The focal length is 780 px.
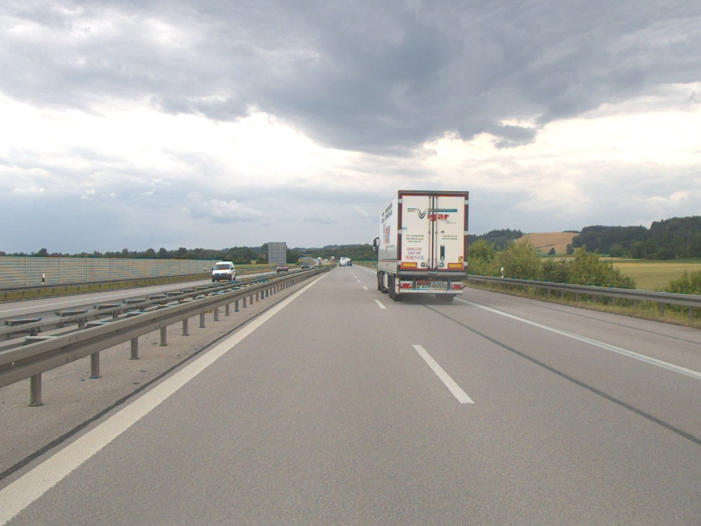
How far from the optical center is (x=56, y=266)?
49990 millimetres

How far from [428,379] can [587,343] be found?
587cm

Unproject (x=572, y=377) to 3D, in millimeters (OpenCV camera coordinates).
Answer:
(2946, 1445, 10301)

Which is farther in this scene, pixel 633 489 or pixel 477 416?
pixel 477 416

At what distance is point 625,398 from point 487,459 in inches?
146

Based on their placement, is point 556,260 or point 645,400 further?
point 556,260

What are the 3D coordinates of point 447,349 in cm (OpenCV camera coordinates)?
(170, 144, 1355)

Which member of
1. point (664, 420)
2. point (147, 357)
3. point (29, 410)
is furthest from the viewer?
point (147, 357)

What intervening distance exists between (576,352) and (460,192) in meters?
14.7

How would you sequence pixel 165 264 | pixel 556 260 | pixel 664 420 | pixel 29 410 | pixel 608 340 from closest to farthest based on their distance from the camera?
pixel 664 420 < pixel 29 410 < pixel 608 340 < pixel 556 260 < pixel 165 264

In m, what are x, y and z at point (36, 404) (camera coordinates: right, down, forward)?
(-3.33, 1.43, 8.30)

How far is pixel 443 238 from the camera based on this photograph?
90.2ft

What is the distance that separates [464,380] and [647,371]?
9.46 ft

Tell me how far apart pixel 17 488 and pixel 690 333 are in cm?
1534

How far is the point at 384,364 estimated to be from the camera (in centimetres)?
1159

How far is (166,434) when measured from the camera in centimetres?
685

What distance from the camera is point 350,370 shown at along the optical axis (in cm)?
1100

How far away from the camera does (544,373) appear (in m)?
10.7

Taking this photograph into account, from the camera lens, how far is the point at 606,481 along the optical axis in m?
5.54

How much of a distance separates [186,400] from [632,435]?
457 centimetres

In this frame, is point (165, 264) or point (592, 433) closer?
point (592, 433)

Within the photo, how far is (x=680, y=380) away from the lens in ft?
33.3

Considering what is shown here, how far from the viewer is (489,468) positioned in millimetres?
5841
